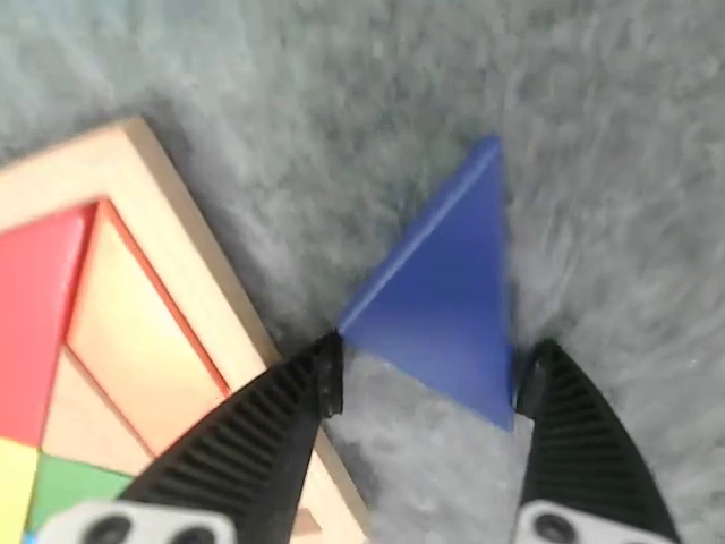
From this vantage point, how far off is the tray at (193,239), in cm? Return JSON.
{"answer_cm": 11.2}

which one closer to camera, the spot at pixel (517,266) or the spot at pixel (573,75)? Return JSON.
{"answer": "spot at pixel (573,75)"}

Length of the straight line joining the dark blue triangle at (448,295) and the spot at pixel (429,58), in cm? Return JSON.
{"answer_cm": 4.8}

Report the depth value at the dark blue triangle at (448,295). [cm] Return JSON.
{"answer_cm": 11.2}

